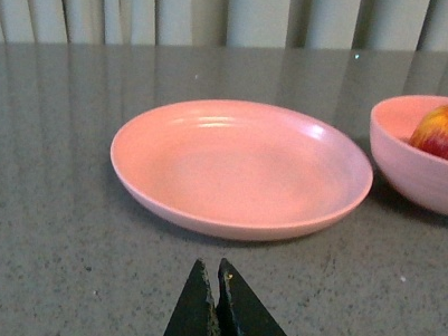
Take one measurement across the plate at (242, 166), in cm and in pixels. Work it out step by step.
True span ~ 18.7 cm
Opposite edges: (111, 161), (373, 180)
Span in the image = sqrt((373 - 111)**2 + (180 - 161)**2) = 263 px
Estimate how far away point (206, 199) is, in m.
0.330
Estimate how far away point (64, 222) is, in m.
0.307
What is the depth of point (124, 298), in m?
0.248
